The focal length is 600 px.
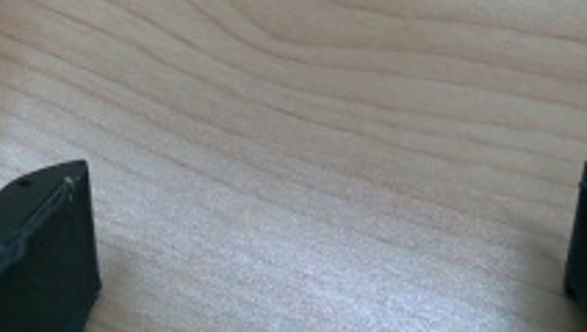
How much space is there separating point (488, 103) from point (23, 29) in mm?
100

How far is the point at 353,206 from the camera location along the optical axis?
11.1 centimetres

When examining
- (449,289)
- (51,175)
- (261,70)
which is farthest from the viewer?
(261,70)

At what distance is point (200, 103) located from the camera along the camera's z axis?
0.121m

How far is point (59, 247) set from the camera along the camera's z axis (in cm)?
7.7

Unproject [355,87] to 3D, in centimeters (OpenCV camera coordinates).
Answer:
(1.3, -1.6, 12.3)

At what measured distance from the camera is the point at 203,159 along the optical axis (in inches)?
4.53

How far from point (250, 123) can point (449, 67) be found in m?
0.043

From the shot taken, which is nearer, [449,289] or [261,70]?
[449,289]

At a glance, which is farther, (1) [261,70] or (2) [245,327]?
(1) [261,70]

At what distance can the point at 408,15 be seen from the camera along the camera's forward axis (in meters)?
0.132

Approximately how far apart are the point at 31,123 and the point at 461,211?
0.085 metres

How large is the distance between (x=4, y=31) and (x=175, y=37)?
3.8 cm

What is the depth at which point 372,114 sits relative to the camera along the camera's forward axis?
4.73 inches

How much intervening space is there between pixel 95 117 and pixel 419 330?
73 millimetres

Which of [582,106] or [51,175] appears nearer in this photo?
[51,175]

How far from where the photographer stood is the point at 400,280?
0.343 feet

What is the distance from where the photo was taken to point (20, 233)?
2.72 inches

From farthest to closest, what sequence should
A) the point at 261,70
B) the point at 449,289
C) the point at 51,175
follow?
the point at 261,70
the point at 449,289
the point at 51,175

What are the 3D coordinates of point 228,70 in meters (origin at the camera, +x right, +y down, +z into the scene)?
(-0.014, -0.020, 0.125)

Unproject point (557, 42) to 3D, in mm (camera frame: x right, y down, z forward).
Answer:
(56, -26, 129)

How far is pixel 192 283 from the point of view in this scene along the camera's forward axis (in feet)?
0.341
